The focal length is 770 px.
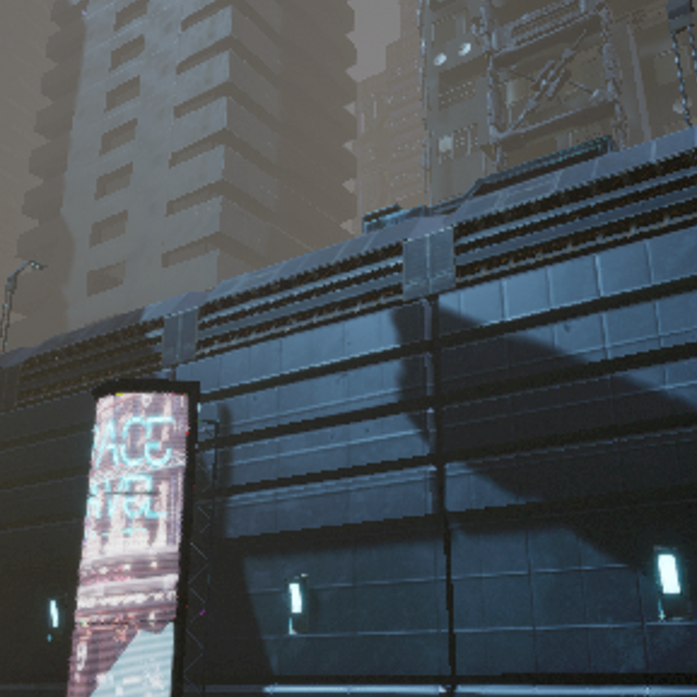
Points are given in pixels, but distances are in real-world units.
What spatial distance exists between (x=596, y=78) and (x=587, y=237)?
17823 mm

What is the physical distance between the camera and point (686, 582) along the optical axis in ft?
30.7

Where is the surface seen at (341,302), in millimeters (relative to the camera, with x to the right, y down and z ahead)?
(-94, -829, 14425)

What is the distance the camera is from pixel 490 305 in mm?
11991

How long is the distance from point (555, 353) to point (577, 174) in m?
3.34

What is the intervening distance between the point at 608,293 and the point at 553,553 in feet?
12.4

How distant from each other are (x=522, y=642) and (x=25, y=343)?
41236 millimetres

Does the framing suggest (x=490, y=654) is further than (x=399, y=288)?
No

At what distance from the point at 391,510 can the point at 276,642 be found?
10.2 feet

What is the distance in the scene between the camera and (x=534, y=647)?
10.3m

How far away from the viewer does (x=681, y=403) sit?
9.84m

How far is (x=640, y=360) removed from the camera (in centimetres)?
1042

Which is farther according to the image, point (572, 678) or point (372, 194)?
point (372, 194)

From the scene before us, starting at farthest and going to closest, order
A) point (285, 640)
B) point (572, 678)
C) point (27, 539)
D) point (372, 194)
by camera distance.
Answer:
point (372, 194), point (27, 539), point (285, 640), point (572, 678)

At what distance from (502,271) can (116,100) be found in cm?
4223

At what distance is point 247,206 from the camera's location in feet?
139

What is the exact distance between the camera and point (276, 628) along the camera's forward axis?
12.9 meters

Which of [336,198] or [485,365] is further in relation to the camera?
[336,198]

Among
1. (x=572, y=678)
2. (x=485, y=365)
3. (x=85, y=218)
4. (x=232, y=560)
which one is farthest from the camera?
(x=85, y=218)

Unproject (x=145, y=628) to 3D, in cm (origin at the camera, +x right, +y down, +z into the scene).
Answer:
(-372, 523, 1458)

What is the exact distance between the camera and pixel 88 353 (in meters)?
18.3

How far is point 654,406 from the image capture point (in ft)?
32.9

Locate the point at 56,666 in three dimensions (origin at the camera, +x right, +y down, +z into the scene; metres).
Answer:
(-5.73, 6.34, 15.68)
